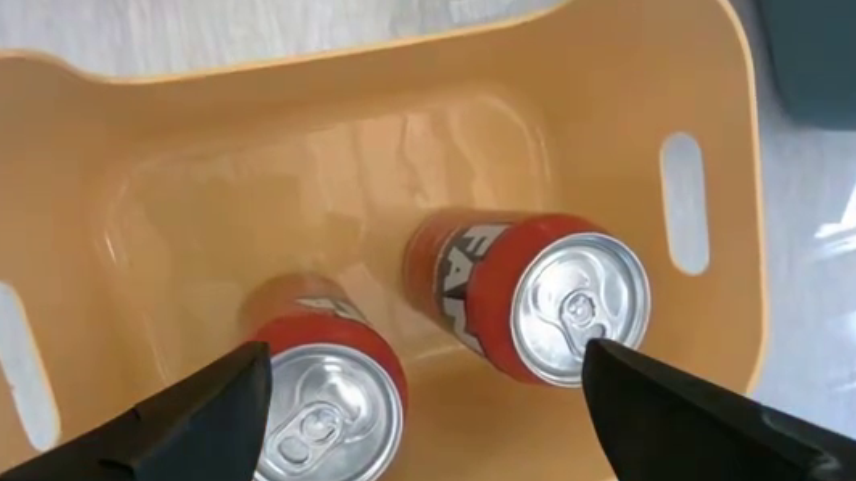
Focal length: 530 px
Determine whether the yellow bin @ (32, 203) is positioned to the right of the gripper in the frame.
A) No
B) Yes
A) No
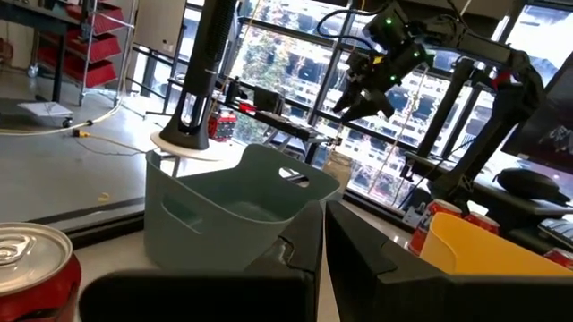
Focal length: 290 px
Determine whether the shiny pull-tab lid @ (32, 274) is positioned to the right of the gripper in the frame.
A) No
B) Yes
A) No
